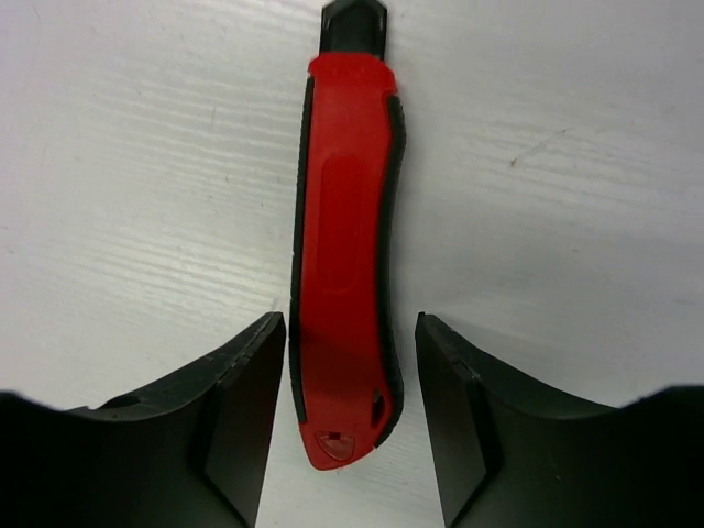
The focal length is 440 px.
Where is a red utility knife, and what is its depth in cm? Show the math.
Pixel: (344, 220)
Endpoints: (294, 234), (389, 235)
Size in pixels = sqrt((389 - 294)^2 + (235 - 234)^2) = 95 px
Physical size ≈ 3.1 cm
Depth = focal length * physical size / size in pixels = 440 * 3.1 / 95 = 14.4 cm
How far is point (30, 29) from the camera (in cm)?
14.8
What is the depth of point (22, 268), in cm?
17.5
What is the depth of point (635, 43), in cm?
12.5
